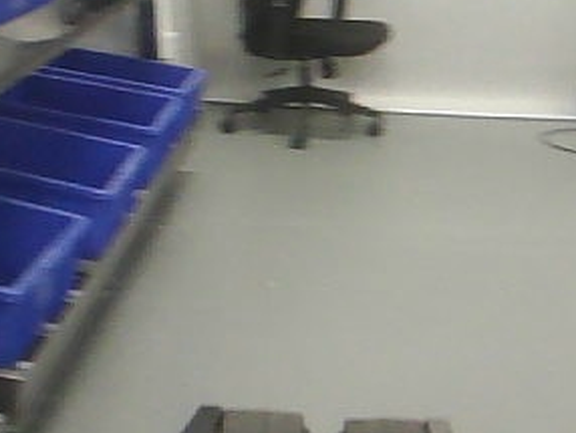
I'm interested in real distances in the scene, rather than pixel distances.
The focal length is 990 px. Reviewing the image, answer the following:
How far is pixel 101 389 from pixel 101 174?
1.748 ft

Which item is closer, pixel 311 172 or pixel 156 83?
pixel 156 83

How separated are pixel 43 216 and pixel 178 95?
103.0cm

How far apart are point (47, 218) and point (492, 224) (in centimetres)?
161.9

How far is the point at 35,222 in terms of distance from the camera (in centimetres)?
182.4

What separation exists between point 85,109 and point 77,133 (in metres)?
0.380

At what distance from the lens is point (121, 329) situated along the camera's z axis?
2.375 meters

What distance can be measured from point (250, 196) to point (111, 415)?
145.4cm

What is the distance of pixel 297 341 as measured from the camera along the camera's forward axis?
2.310 m

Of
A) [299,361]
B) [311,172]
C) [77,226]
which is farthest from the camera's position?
[311,172]

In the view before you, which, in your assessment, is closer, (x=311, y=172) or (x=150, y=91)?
(x=150, y=91)

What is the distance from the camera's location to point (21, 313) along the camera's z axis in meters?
1.570

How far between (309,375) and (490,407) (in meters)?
0.390

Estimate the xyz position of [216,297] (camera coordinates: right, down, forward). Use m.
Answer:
(-0.183, 0.207, 2.543)

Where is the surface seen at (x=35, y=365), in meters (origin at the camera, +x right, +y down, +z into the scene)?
(-0.405, 0.240, 1.595)

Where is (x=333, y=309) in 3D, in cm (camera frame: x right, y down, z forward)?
(11.3, 23.1, 246.0)

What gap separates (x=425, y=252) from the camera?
2.816 meters

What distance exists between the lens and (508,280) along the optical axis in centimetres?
263.5

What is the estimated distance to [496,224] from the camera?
3039 millimetres

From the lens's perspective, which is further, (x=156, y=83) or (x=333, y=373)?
(x=156, y=83)

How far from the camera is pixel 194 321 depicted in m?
2.397

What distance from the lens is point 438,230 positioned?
300.5 cm

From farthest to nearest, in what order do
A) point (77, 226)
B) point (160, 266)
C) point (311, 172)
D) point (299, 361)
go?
1. point (311, 172)
2. point (160, 266)
3. point (299, 361)
4. point (77, 226)
